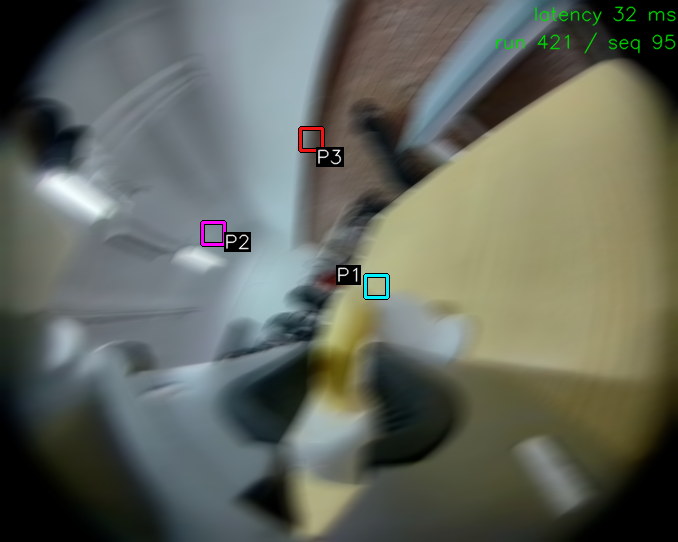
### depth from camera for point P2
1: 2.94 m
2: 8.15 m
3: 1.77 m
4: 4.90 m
1

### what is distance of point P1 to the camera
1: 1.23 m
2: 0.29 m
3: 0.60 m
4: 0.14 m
2

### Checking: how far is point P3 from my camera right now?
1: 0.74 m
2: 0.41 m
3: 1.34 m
3

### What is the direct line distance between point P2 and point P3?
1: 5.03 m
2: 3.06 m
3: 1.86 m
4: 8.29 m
2

